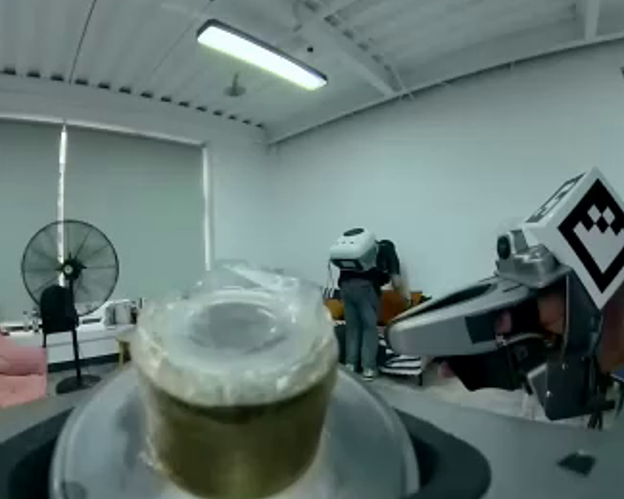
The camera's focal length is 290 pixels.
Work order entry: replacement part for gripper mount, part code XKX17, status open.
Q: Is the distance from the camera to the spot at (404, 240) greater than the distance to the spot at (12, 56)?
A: yes
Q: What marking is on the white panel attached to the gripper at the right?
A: It has a black and white pattern with a thick black border and small squares inside.
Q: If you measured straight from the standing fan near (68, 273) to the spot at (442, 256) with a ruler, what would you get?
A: approximately 351 cm
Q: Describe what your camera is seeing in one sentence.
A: A plastic-wrapped round object sits close to the camera in a white-walled room, with a person standing in the background, a large fan on the left and a robotic gripper on the right.
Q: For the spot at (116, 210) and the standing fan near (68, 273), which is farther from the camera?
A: the spot at (116, 210)
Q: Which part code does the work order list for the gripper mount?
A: The work order lists part code XKX17.
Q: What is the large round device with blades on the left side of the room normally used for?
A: Moving air to cool a room
